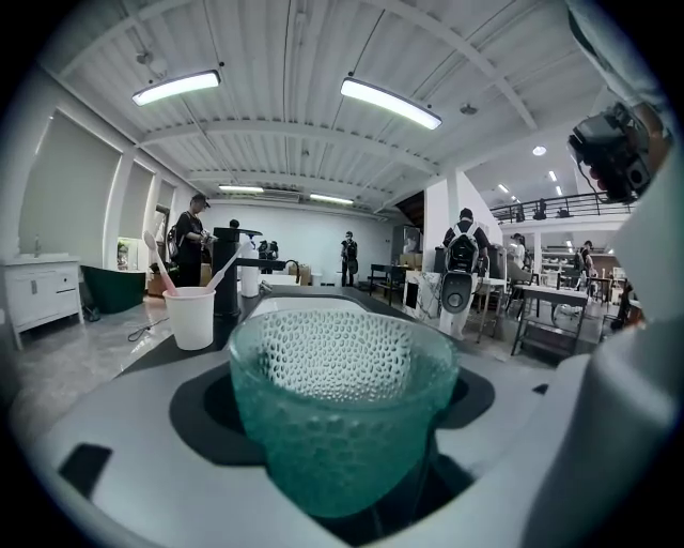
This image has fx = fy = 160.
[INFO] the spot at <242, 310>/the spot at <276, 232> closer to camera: spot at <242, 310>
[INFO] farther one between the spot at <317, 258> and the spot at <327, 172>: spot at <317, 258>
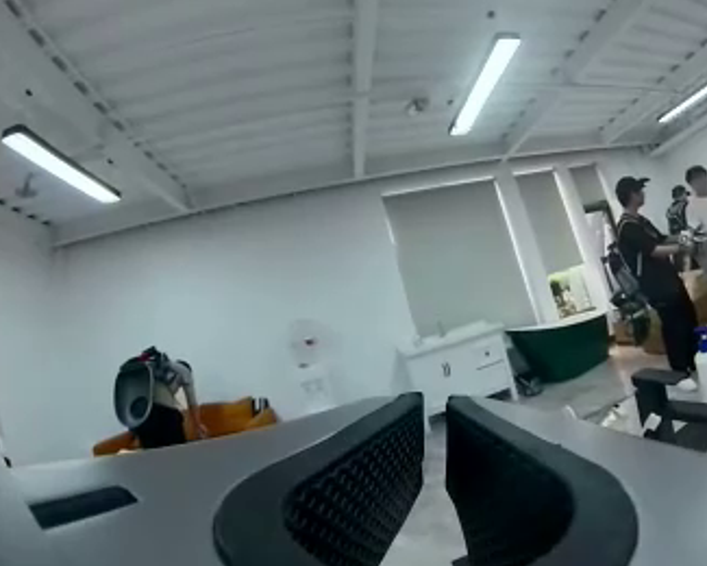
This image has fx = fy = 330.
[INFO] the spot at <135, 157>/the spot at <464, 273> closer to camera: spot at <135, 157>
